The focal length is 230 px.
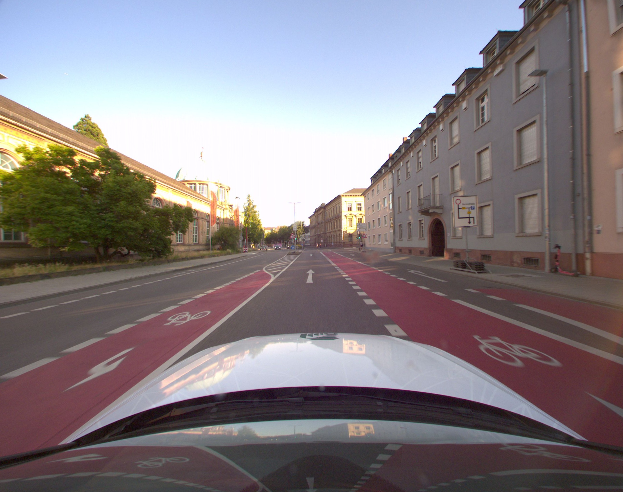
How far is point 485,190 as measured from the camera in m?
14.3

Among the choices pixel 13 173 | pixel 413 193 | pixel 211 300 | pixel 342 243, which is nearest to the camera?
pixel 211 300

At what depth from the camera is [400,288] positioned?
7540 millimetres

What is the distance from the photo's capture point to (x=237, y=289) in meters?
7.92

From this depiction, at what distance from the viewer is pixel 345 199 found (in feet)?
238

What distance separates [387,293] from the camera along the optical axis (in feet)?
22.7

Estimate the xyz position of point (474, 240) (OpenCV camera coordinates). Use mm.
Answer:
(10501, -249, 15442)

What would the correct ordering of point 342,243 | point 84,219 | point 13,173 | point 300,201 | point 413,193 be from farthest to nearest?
point 342,243 → point 300,201 → point 413,193 → point 13,173 → point 84,219

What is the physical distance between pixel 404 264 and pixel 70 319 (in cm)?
1614

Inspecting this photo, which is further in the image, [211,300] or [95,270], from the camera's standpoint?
[95,270]

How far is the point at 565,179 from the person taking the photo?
31.8 feet

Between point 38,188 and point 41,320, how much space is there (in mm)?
12625

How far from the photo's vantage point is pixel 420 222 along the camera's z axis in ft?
77.3

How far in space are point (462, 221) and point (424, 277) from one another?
424 cm

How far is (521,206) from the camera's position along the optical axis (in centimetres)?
1194

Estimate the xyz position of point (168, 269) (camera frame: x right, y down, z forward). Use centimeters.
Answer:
(-1006, 165, 1593)

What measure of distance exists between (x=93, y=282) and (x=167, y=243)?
11250mm

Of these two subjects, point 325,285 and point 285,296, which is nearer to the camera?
point 285,296

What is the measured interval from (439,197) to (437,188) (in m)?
1.19

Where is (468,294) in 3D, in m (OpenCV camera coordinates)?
(4.45, 1.43, 6.80)

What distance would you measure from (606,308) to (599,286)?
264cm

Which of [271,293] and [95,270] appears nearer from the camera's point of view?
[271,293]

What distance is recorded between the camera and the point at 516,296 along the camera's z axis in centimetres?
645
